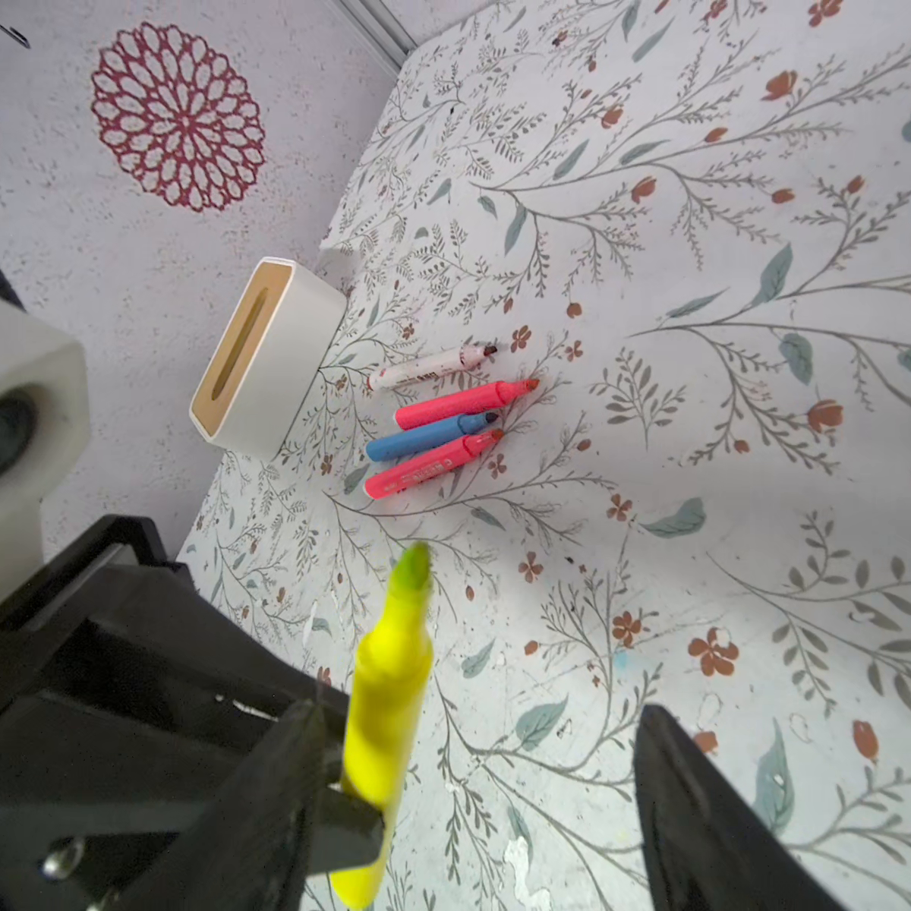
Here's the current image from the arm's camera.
[request] How far in front of the tool tip does the box @ x=267, y=363 sit along the gripper's axis, ignoring sideways offset (inches)? Answer in JSON.
[reply] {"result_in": 15.6}
[request] What lateral offset do the fingertips have to make up to be aligned with the box @ x=267, y=363 (inches)? Answer in JSON. Positive means left.
[reply] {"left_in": 7.5}
